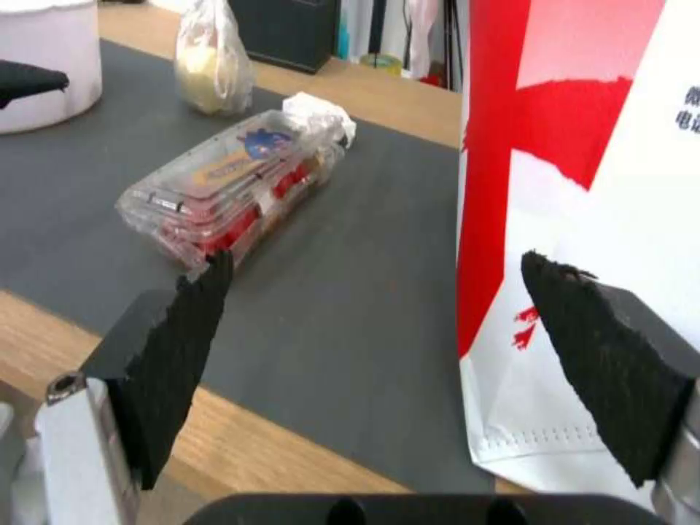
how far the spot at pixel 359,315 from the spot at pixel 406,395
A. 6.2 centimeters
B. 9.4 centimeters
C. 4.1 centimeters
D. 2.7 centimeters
A

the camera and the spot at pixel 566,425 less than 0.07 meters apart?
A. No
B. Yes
A

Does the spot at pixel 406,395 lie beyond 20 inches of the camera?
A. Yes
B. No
B

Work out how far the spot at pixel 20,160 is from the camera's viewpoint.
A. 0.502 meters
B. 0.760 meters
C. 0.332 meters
C

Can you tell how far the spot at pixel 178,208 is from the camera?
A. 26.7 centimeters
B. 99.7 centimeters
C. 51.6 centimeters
A

